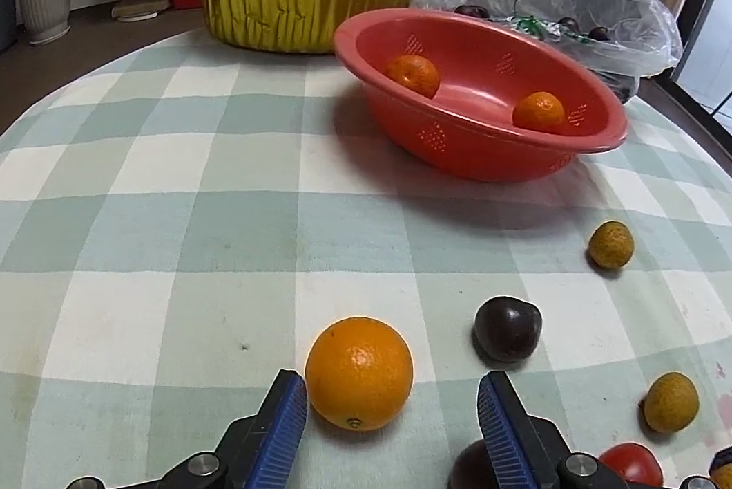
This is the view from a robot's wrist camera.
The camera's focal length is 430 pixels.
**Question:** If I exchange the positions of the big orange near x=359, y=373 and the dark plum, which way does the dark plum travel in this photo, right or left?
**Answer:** left

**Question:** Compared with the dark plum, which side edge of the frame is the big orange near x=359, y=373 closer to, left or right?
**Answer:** left

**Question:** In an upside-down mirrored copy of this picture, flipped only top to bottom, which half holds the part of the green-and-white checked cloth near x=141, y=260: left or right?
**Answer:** left

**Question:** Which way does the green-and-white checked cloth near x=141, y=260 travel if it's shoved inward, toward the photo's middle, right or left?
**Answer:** right

